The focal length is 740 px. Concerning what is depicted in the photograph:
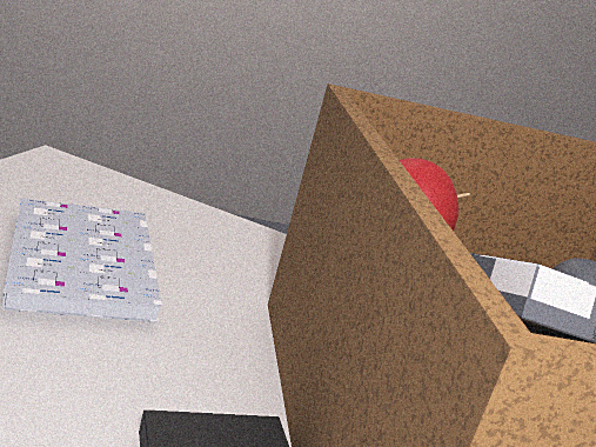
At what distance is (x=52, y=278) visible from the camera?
615mm

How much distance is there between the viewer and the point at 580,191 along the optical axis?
0.68 meters

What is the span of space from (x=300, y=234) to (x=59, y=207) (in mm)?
275

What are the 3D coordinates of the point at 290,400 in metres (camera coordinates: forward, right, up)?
(0.553, -0.006, -0.132)

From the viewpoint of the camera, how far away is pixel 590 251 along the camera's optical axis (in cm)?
71.0

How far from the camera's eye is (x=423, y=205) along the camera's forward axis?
38.6 centimetres

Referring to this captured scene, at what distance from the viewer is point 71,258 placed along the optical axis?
0.65m

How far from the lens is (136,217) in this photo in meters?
0.77

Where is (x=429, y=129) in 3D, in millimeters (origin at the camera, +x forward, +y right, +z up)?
(640, 113, 81)

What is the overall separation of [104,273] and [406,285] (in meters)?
0.36

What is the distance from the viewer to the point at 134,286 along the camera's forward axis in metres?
0.64

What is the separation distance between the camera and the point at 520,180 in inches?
26.40

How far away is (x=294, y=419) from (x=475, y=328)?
0.888ft
